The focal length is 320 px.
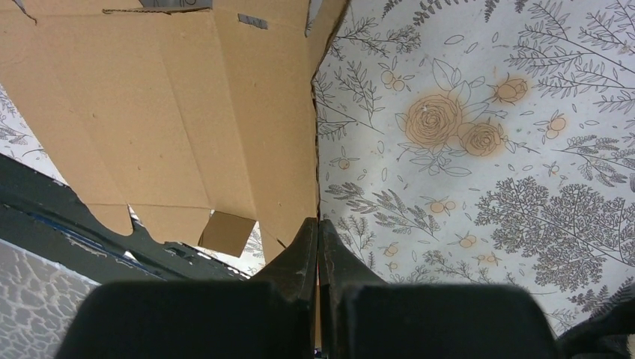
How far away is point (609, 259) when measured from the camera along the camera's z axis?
0.927 ft

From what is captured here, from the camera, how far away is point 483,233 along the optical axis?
0.287 m

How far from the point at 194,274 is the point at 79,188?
0.145 metres

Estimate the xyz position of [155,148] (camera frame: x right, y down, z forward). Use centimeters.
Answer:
(-14.6, -3.1, 28.4)

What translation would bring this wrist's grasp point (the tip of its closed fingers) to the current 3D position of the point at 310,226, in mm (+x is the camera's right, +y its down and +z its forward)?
(-3, -1, -24)

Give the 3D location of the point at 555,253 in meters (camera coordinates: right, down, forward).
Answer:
(0.211, 0.063, 0.287)

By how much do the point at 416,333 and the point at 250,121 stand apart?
0.242 meters

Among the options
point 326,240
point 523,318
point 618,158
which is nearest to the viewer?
point 523,318

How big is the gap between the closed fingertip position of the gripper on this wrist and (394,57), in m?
0.144

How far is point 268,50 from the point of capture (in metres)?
0.225

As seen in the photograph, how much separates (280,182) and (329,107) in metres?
0.076

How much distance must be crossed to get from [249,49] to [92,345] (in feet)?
0.747

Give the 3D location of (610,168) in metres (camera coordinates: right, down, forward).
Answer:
(0.222, -0.011, 0.245)

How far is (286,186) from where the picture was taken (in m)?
0.279

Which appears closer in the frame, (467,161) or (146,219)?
(467,161)

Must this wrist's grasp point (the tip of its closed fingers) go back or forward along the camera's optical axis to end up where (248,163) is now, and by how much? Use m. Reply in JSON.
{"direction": "forward", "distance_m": 0.126}

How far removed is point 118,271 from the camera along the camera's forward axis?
37.0cm

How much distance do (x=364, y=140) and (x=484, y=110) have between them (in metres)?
0.091

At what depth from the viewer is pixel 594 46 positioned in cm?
21.0

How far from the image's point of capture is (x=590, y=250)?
0.920ft

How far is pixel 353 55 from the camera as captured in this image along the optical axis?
23.2 cm

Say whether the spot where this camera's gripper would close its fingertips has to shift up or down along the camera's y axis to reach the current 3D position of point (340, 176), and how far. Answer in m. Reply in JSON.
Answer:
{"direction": "up", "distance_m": 0.024}

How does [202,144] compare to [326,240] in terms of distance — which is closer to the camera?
[326,240]

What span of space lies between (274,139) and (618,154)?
261mm

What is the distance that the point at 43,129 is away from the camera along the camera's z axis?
0.291 metres

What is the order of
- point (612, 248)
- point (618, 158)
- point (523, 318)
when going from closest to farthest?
point (523, 318) < point (618, 158) < point (612, 248)

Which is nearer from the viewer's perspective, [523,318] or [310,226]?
[523,318]
